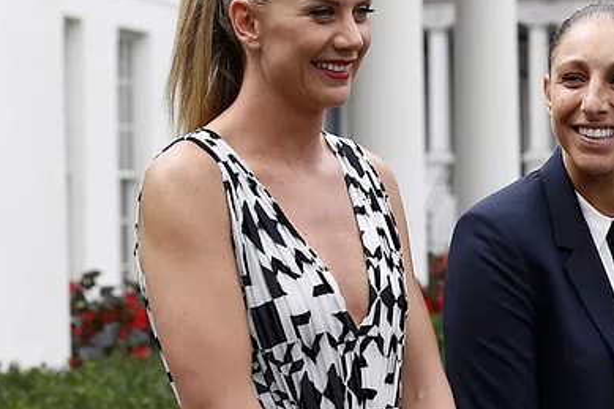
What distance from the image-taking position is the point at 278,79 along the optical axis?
10.8 feet

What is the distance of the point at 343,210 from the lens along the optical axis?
3.38 m

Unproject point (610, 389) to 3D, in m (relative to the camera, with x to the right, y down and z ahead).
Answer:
(0.58, 0.36, 3.65)

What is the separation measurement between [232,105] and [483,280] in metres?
0.63

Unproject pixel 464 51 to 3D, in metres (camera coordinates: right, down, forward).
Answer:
(1.45, -1.41, 17.49)

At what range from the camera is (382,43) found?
47.2ft

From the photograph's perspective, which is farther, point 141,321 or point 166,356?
point 141,321

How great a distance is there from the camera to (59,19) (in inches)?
391

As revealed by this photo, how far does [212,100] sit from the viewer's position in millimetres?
3478

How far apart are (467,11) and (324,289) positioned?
14383 millimetres

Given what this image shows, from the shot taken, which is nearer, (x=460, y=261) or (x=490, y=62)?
(x=460, y=261)

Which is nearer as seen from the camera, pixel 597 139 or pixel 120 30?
pixel 597 139

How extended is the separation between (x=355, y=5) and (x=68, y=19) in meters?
17.6

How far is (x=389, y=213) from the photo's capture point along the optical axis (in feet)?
11.4

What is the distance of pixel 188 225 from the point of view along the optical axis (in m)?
3.16

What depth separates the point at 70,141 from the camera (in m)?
20.5

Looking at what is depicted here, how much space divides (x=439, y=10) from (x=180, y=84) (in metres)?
60.9

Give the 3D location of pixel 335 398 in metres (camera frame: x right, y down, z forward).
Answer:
(0.05, 0.33, 3.25)

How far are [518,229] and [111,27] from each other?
58.4 feet

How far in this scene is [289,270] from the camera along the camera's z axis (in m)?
3.21

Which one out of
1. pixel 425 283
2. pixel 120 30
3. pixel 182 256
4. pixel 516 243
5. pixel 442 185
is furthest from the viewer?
pixel 442 185

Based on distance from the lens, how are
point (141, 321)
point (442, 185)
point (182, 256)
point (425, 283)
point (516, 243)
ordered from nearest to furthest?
point (182, 256) → point (516, 243) → point (141, 321) → point (425, 283) → point (442, 185)

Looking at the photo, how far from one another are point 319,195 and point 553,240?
1.99 ft
